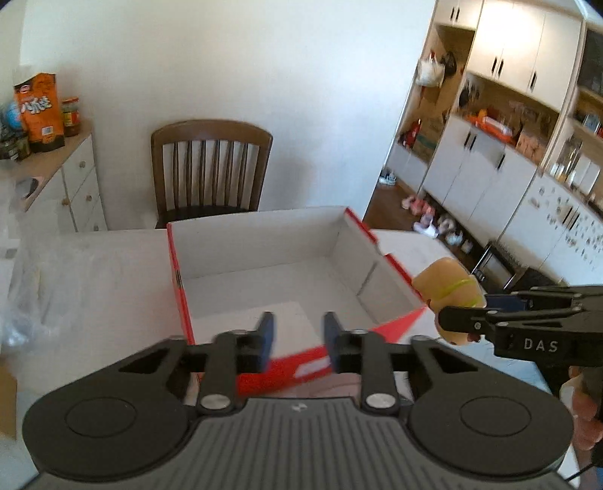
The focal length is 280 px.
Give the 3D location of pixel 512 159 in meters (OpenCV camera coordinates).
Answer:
(1.615, -0.691, 1.595)

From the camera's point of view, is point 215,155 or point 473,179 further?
point 473,179

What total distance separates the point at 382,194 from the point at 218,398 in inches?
110.22

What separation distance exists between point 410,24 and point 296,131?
0.712 metres

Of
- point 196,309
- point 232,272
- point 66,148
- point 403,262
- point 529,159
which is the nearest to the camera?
point 196,309

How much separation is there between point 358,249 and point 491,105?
261.1 cm

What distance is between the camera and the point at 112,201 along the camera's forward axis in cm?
100.3

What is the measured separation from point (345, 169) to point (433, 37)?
234.1 centimetres

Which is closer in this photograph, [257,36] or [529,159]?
[257,36]

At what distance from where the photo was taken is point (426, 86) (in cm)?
245.4

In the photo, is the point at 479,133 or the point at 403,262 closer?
the point at 403,262

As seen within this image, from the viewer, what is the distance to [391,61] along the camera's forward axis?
0.943m

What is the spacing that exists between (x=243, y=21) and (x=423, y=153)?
229.4cm

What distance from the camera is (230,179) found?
110.2 centimetres

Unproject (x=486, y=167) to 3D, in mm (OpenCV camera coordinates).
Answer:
(1513, -667, 1837)

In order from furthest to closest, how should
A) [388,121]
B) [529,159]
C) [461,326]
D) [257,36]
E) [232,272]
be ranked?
[529,159]
[388,121]
[257,36]
[232,272]
[461,326]

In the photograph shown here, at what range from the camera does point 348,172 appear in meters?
1.293

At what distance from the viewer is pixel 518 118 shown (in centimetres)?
167.4

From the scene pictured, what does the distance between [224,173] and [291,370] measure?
0.972m

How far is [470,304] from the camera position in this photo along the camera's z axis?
0.185 meters

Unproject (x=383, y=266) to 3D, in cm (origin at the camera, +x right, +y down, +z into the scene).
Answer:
(12.2, 2.3, 39.4)

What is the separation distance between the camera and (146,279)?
0.391m

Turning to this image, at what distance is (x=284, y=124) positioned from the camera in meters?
1.043
